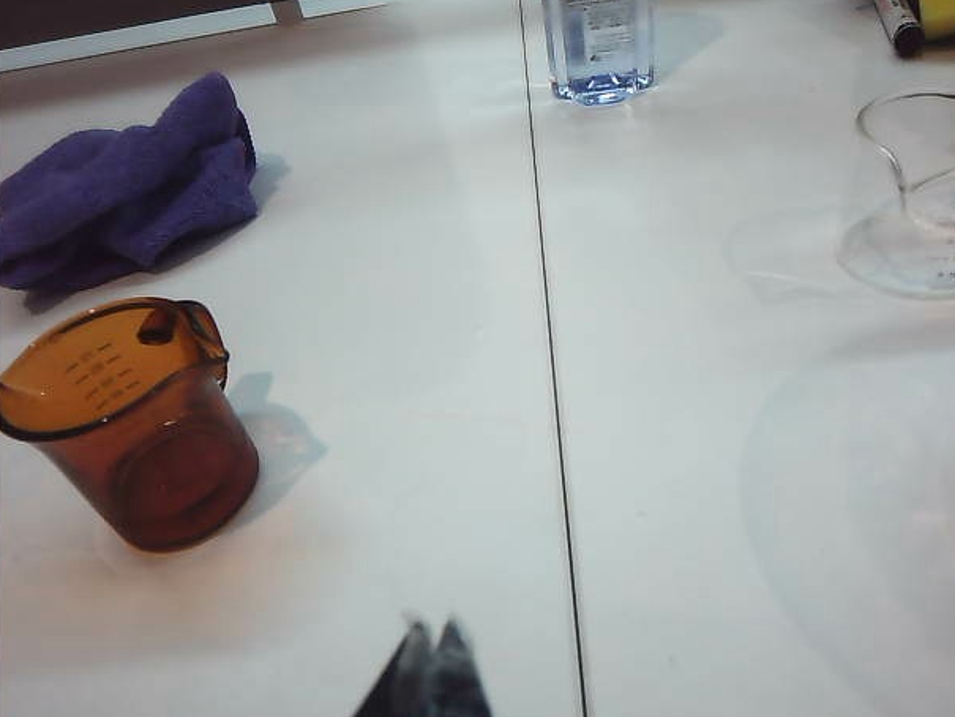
<question>How far ahead of the fingertips is the small amber measuring cup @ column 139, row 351, measured along the gripper's pointing direction?</question>
<answer>13.7 cm.</answer>
<question>How far ahead of the fingertips is the purple cloth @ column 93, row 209, measured along the gripper's pointing direction?</question>
<answer>25.7 cm.</answer>
<question>Relative to the hand, does the small amber measuring cup fall on the left or right?</question>
<answer>Left.</answer>
<question>Which way to the purple cloth from the tool tip, left or right?</question>
<answer>Left.</answer>
